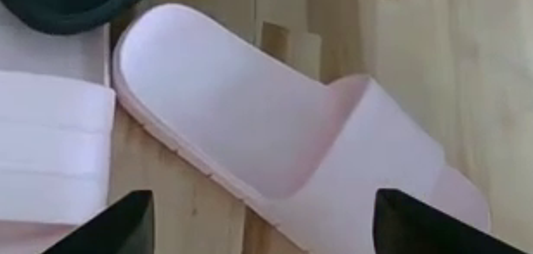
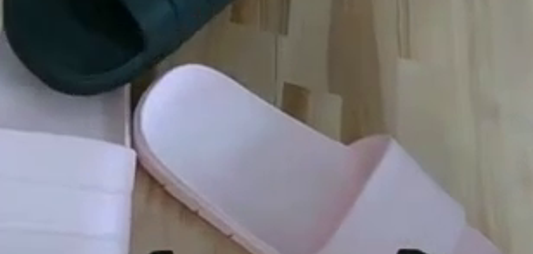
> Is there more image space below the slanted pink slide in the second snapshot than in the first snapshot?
No.
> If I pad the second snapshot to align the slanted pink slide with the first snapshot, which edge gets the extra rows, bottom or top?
Bottom.
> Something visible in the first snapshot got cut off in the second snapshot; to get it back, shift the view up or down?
Down.
